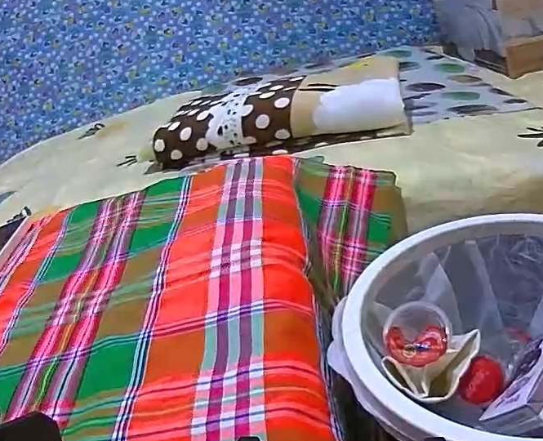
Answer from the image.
The actual distance between the plaid-covered table at column 153, row 343 and the surface at column 128, row 389 is close to 4 cm.
The range offset of the surface at column 376, row 162 beyond the white trash bin at column 512, row 229 is 38 cm.
The Euclidean distance from the white trash bin at column 512, row 229 to the surface at column 126, row 429 measures 33 cm.
From the camera's viewpoint, the closer of the plaid-covered table at column 153, row 343 and the surface at column 67, row 287 is the plaid-covered table at column 153, row 343.
The distance between the lens and the surface at column 128, row 389 is 31 cm.
The camera is separated from the surface at column 149, row 133 by 131 cm.
From the lens, the surface at column 518, row 207 is about 67 cm away.
